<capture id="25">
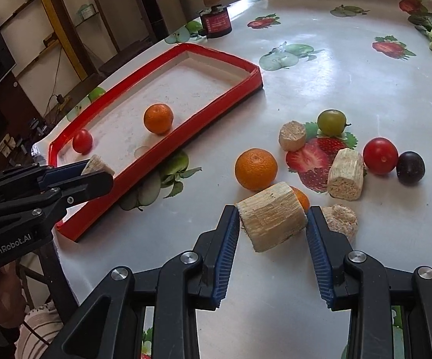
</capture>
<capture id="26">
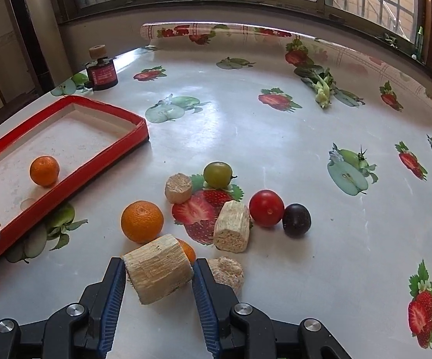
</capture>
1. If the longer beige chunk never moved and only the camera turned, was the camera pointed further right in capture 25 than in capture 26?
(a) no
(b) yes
a
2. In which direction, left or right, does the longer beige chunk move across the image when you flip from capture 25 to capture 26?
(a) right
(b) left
b
